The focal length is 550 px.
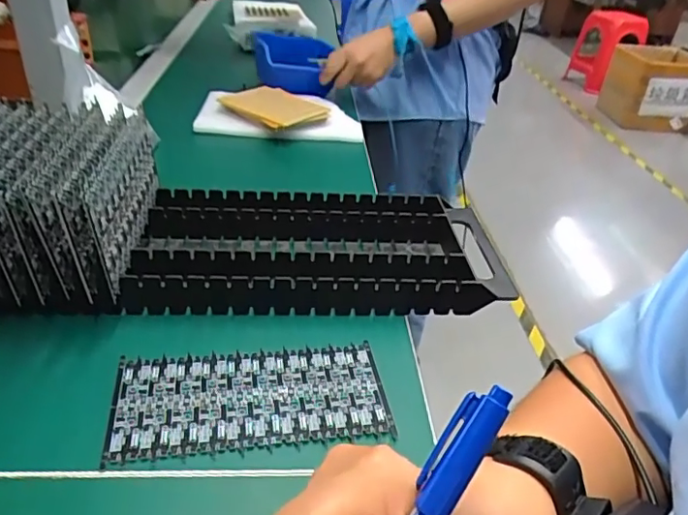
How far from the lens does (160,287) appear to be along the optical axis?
1.272 feet

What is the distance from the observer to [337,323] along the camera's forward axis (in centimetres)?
41.4

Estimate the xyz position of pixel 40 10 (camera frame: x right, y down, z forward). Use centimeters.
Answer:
(-26.2, -21.4, 47.6)

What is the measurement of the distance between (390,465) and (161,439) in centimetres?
17.5

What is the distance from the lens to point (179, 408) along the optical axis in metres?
0.329

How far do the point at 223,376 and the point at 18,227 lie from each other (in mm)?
157

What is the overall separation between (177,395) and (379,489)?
194 mm

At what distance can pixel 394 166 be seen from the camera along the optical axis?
92.5 centimetres

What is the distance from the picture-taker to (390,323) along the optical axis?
42.0cm

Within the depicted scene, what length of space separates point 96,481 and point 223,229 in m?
0.236

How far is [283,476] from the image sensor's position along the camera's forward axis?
0.300 meters

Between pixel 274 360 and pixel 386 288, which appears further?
pixel 386 288

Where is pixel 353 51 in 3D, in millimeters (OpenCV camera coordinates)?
(13, -297, 796)

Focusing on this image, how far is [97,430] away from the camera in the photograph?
1.031ft

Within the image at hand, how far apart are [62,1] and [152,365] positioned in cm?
34.9

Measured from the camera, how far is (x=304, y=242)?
485 millimetres

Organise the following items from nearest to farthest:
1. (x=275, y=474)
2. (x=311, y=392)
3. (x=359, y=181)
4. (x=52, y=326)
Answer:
(x=275, y=474) < (x=311, y=392) < (x=52, y=326) < (x=359, y=181)

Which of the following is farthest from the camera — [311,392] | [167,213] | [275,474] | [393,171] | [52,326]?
[393,171]

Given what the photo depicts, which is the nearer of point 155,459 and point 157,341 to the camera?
point 155,459

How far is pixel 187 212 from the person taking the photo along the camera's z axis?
1.536 ft

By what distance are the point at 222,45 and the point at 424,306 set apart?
718mm

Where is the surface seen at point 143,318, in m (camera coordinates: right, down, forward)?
(-0.144, 0.044, 0.398)

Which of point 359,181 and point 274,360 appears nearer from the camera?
point 274,360
